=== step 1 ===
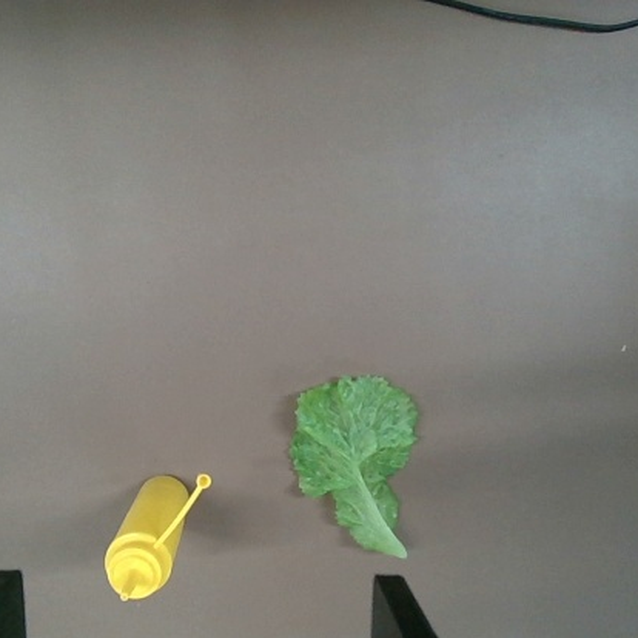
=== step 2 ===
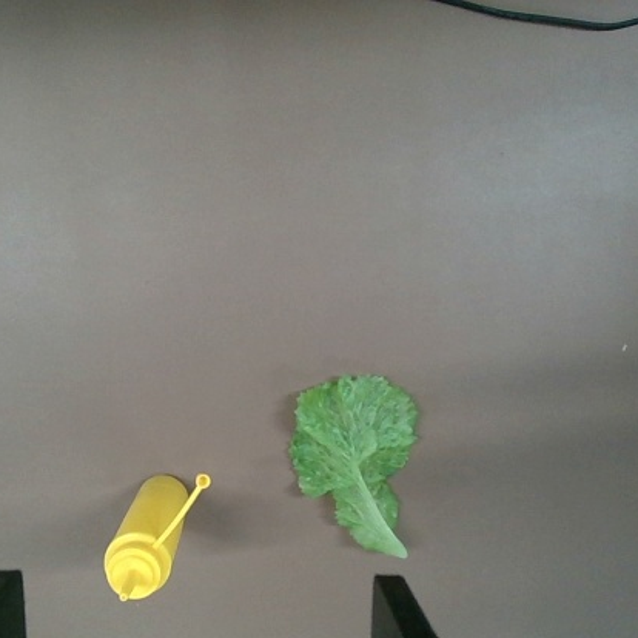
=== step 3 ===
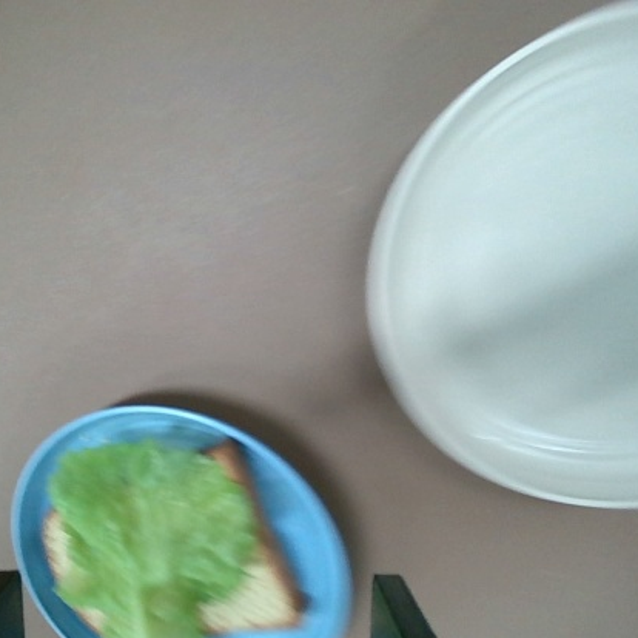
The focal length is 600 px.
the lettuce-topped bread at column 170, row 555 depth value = 12in.
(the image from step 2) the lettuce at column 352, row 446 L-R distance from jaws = Right 4in.
